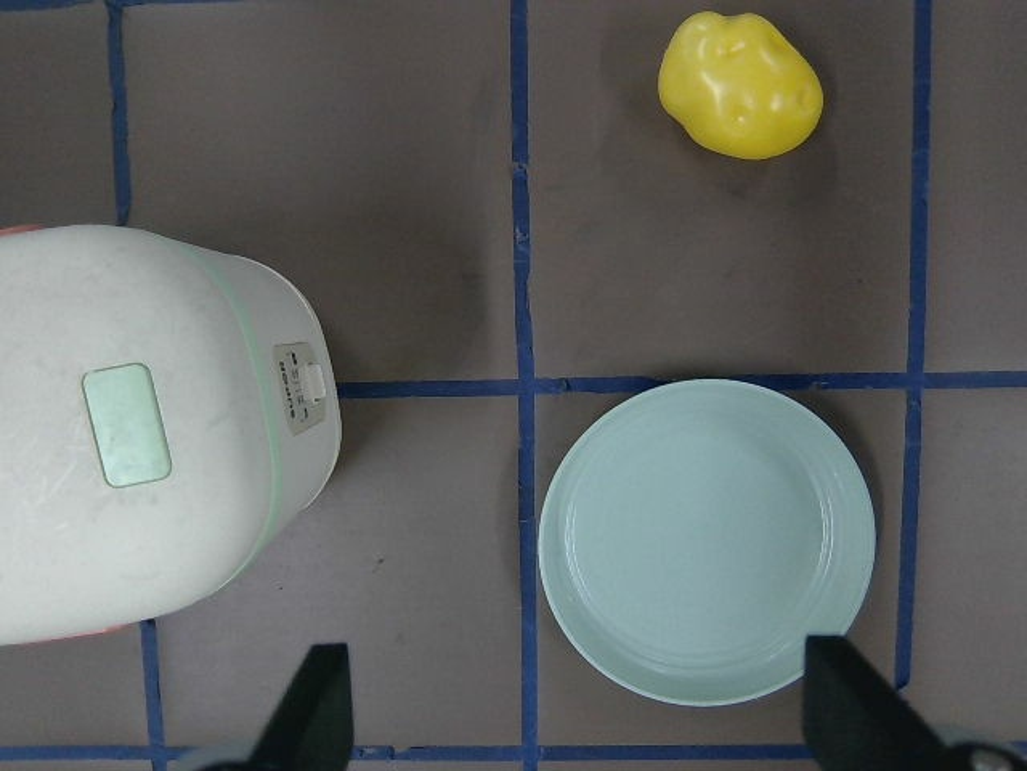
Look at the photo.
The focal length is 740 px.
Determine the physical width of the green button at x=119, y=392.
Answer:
About 26 mm
